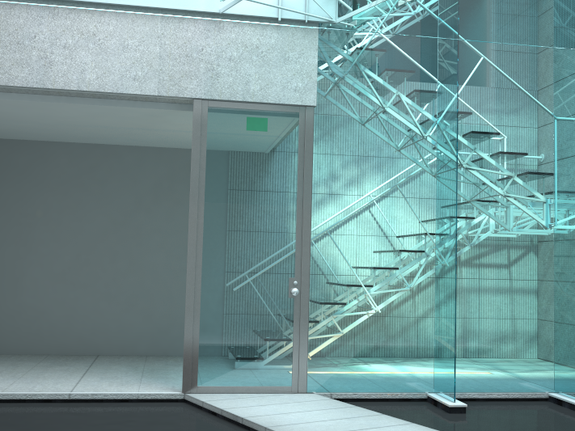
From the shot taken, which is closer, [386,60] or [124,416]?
[124,416]

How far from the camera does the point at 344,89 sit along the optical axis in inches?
206

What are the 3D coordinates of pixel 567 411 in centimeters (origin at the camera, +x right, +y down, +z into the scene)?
(193, 135, 494)

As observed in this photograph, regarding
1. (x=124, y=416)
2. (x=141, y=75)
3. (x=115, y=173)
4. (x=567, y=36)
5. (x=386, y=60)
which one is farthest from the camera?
(x=115, y=173)

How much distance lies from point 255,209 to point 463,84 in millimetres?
1854

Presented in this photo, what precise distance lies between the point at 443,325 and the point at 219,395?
163cm

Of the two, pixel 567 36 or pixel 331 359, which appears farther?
pixel 331 359

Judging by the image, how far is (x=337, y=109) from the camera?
5223mm

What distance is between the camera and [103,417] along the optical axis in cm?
436

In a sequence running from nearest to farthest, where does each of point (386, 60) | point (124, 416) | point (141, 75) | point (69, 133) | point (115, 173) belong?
point (124, 416) < point (141, 75) < point (386, 60) < point (69, 133) < point (115, 173)

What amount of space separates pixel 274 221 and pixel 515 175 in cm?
188

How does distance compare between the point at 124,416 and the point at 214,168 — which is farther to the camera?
the point at 214,168

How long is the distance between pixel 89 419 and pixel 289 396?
4.40 ft

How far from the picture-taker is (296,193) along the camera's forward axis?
5.14 metres

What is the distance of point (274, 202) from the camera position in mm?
5107

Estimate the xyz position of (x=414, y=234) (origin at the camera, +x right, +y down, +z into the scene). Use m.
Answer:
(0.93, 0.14, 5.26)

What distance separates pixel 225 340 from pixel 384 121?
1.96 metres

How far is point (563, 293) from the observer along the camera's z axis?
5278 mm

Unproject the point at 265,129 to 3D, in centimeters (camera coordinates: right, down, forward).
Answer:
(-16, -62, 513)

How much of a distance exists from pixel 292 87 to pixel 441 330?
203 centimetres

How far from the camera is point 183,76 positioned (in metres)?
5.03

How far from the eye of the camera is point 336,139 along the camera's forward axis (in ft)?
17.1

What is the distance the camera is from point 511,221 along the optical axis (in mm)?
5390
